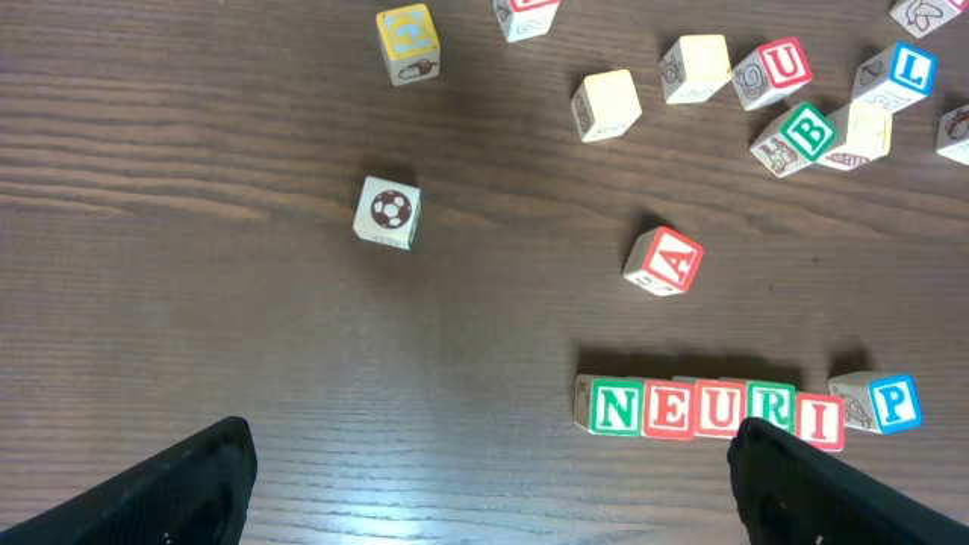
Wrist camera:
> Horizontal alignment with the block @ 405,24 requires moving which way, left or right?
Compared with the jaws, the block @ 405,24 is off to the left.
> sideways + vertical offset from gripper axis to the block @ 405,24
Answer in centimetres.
The in-plane displacement from the gripper axis to the block @ 405,24 amounts to 4.7cm left and 7.7cm up.
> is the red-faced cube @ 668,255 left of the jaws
no
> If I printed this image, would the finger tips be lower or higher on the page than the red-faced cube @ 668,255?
In the image, the finger tips appear lower than the red-faced cube @ 668,255.
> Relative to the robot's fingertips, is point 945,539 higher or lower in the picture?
In the picture, point 945,539 appears lower than the robot's fingertips.
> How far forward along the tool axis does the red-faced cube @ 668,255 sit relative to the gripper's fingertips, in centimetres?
The forward distance from the fingertips along the gripper's axis to the red-faced cube @ 668,255 is 18.4cm.
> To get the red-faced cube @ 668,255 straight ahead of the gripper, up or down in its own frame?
For pointing at the red-faced cube @ 668,255, the required vertical shift in the gripper frame is down.
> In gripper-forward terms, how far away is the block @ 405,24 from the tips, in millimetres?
Counting only the direction the gripper points, the block @ 405,24 is ahead of the jaw tips by 241mm.
